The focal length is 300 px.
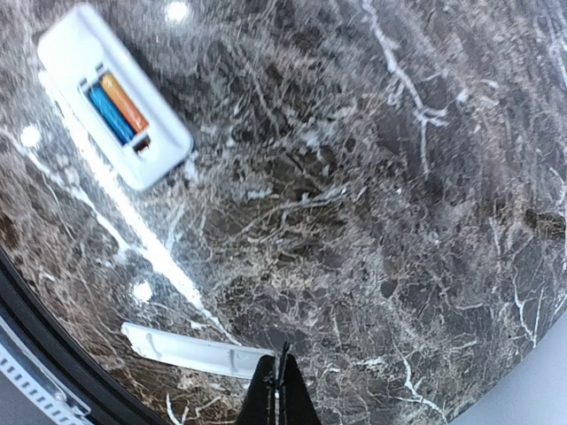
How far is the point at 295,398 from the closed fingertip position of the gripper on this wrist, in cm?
2.8

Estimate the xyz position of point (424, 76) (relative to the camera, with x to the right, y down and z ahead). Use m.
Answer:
(0.113, -0.103, 0.195)

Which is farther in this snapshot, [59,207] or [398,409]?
[398,409]

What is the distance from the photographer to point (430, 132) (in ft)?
0.672

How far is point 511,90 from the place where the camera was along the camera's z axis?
8.20 inches

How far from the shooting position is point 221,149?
0.187 meters

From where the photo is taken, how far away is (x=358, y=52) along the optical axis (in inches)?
7.26

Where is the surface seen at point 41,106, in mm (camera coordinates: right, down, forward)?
(-164, -74, 159)

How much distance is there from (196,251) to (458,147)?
0.711 ft

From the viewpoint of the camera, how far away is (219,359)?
0.095 metres

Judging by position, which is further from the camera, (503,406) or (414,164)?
(503,406)

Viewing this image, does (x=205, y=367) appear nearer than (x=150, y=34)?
Yes

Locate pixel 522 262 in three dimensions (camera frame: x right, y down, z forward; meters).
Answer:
(0.272, 0.054, 0.255)

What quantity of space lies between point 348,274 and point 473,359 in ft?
0.735

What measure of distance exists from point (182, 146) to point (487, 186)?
0.818 ft

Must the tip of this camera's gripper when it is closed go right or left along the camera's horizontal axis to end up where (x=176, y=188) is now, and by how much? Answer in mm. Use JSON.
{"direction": "left", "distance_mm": 64}

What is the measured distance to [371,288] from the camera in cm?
22.6

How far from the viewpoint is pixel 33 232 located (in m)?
0.177

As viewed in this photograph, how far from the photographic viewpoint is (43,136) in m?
0.164

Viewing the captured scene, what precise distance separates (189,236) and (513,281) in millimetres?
332

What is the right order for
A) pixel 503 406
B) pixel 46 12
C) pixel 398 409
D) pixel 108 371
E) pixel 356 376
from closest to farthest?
pixel 46 12 < pixel 108 371 < pixel 356 376 < pixel 398 409 < pixel 503 406

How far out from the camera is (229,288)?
0.208m

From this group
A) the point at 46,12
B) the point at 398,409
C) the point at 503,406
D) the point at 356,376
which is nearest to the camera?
the point at 46,12

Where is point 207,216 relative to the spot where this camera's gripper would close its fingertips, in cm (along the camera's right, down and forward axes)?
(-4.4, -5.0, 10.1)

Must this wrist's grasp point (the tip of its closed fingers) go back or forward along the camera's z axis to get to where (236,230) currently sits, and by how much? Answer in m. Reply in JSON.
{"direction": "forward", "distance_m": 0.106}

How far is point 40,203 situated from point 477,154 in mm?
347

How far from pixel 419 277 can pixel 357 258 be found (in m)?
0.065
